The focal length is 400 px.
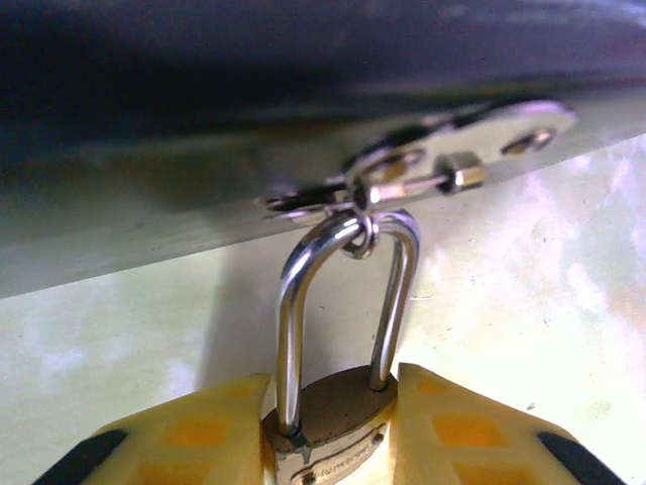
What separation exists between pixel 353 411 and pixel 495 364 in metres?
0.08

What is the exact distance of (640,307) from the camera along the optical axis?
17.6cm

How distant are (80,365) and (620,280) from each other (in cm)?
20.3

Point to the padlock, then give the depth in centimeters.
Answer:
(333, 416), 7.7 centimeters

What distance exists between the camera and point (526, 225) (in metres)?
0.15

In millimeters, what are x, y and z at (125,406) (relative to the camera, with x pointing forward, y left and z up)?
(87, 44, -36)

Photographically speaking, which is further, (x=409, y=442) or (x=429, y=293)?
(x=429, y=293)

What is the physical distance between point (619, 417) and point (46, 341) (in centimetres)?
19.9

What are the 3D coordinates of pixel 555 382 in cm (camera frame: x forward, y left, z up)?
(14.6, -8.6, -5.2)

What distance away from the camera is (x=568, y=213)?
0.538 feet

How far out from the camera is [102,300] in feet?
0.29

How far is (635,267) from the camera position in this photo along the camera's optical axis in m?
0.18

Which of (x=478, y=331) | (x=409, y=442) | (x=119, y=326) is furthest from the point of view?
(x=478, y=331)

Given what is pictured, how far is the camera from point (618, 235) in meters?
0.18

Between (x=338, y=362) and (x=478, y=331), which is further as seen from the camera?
(x=478, y=331)

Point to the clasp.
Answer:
[459,152]

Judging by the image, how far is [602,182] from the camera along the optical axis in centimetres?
17.8

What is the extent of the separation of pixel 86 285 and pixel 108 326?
0.01 meters

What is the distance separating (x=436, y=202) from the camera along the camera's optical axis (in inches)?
5.27
